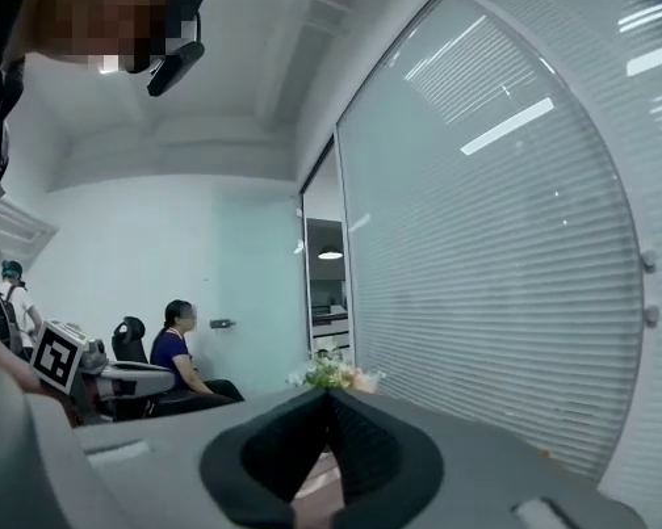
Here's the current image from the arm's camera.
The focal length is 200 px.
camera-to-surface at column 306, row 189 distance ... 2.2 m.
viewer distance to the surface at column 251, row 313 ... 1.8 m.
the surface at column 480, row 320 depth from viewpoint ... 0.5 m.
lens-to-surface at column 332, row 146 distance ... 1.6 m.
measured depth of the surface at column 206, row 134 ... 2.0 m.
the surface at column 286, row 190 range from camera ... 2.2 m.
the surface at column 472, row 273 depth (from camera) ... 0.5 m.
